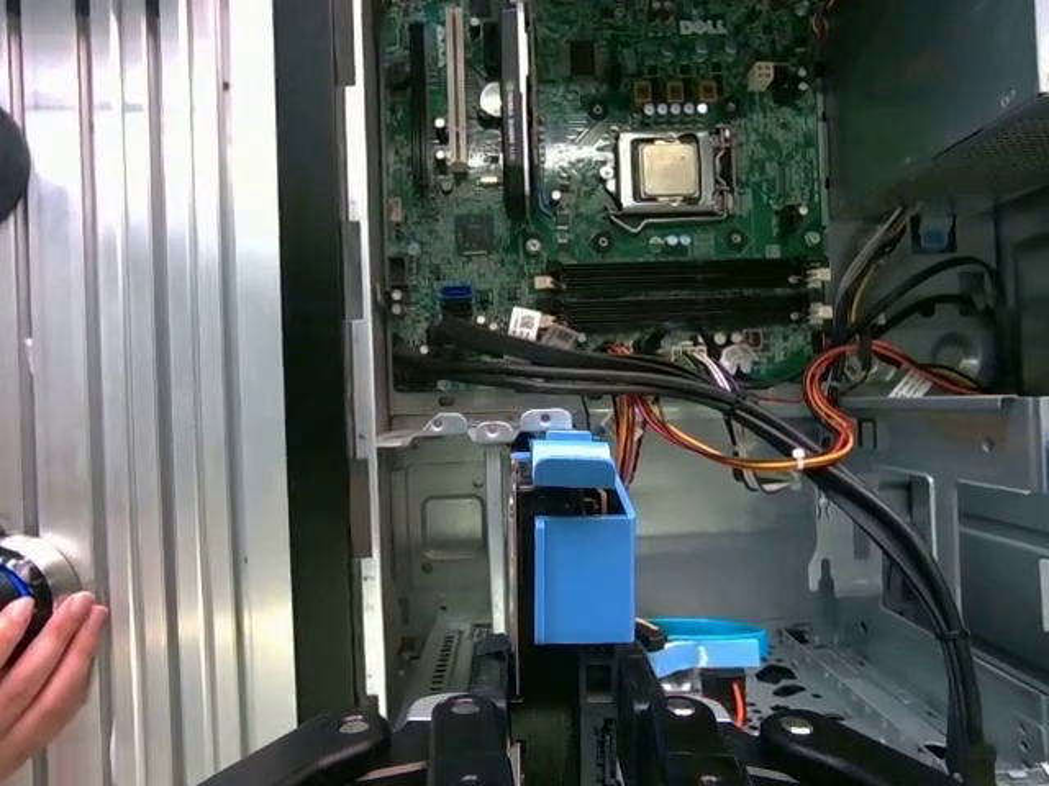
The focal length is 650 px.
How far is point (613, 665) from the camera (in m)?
0.132
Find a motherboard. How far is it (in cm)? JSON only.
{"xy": [602, 162], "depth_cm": 36.2}
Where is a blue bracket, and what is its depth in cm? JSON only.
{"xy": [584, 552], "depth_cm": 12.8}
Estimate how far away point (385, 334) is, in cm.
35.7
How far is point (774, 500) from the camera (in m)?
0.379
